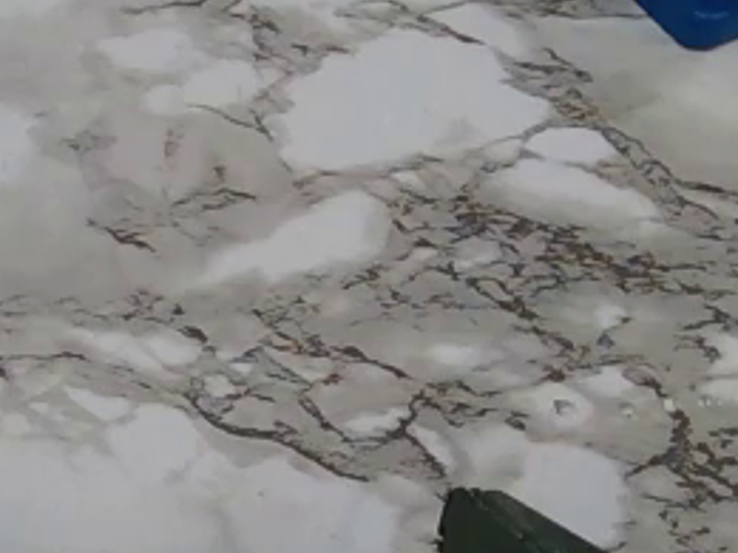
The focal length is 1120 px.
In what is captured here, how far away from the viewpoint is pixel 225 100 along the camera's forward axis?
257 mm

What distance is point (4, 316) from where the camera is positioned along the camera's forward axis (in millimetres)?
223

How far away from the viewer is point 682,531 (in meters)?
0.203

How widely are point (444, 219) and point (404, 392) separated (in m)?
0.042

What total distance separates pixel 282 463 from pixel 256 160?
0.073 meters

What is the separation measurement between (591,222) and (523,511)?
0.116 m

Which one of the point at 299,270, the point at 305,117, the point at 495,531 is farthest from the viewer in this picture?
the point at 305,117

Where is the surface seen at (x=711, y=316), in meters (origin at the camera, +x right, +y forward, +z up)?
(0.065, 0.228, -0.008)

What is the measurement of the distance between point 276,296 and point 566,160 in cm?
6.9

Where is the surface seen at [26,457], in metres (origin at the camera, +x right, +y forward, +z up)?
(-0.065, 0.205, -0.035)

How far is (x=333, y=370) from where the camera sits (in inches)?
8.60

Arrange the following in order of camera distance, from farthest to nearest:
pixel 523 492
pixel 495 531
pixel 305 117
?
pixel 305 117
pixel 523 492
pixel 495 531

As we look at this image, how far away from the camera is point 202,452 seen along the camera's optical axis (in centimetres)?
20.7

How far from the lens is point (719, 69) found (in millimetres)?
264

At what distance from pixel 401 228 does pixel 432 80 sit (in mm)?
42

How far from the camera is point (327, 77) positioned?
0.262 metres

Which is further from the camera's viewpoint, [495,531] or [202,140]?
[202,140]

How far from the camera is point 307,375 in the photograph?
217mm

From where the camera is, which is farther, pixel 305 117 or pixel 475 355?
pixel 305 117

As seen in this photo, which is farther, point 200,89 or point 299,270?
point 200,89

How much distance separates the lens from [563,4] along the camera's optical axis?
0.904ft

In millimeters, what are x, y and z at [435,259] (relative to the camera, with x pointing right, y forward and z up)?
(13, 234, 3)
